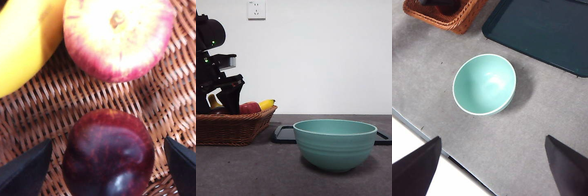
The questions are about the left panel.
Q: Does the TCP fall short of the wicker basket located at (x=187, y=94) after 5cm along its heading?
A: no
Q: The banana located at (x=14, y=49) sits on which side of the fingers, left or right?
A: left
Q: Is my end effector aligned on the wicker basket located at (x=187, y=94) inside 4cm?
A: no
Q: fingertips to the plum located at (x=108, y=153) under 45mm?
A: yes
